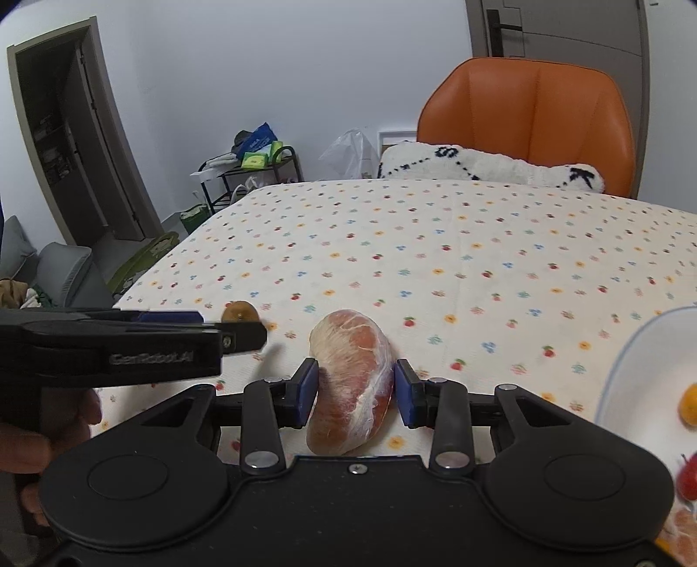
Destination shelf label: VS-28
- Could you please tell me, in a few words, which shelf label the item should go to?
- Shelf label VS-28.
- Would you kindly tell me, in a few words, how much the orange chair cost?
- Can't tell from the photo.
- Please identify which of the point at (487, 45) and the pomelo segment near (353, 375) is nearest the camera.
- Closer: the pomelo segment near (353, 375)
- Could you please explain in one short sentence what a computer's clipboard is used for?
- It temporarily holds copied or cut data so that it can be pasted elsewhere.
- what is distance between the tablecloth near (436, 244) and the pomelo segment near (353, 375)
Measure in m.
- 0.165 m
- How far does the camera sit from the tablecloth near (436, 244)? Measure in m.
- Somewhere near 0.263 m.
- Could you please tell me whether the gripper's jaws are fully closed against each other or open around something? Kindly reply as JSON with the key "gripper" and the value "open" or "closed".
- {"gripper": "open"}
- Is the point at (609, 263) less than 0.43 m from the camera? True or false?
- true
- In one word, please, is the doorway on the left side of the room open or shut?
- Open
